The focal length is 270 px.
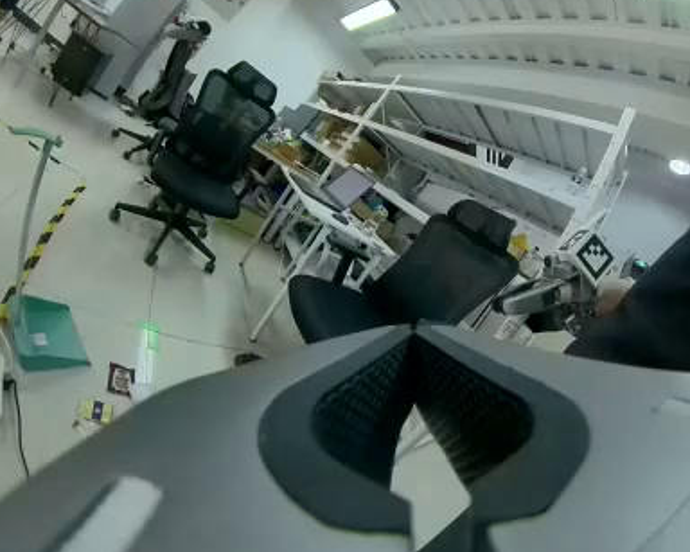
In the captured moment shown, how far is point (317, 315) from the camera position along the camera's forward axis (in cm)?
99.1

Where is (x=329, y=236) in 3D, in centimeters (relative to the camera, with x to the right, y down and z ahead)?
(-6.6, -16.2, 113.9)

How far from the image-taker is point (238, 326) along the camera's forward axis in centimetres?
148.9

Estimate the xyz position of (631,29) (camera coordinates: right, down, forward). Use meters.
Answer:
(1.760, -1.434, 0.608)

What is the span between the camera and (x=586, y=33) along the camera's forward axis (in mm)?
854

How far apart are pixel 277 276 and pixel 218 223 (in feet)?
2.23

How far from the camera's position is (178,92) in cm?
178.3

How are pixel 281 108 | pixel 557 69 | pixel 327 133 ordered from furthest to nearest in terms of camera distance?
pixel 281 108, pixel 327 133, pixel 557 69

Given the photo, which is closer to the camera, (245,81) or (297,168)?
(245,81)

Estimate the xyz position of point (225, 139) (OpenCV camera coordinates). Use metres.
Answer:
(-0.803, -0.820, 1.571)

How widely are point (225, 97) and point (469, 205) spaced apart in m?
1.61

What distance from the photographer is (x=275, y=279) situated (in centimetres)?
217.2

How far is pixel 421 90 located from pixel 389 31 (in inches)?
82.39

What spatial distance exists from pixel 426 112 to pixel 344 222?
170.0cm

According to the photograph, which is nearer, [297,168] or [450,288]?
[450,288]

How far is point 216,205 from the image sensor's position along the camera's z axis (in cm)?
136.4

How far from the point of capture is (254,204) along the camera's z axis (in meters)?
2.41

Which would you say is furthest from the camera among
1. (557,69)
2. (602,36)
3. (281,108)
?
(281,108)

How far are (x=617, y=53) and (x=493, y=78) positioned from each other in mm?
1234

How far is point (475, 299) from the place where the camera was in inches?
41.35

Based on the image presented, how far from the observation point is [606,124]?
30.44 inches

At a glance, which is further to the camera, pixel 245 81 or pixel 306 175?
pixel 306 175

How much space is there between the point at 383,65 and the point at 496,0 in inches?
100.60
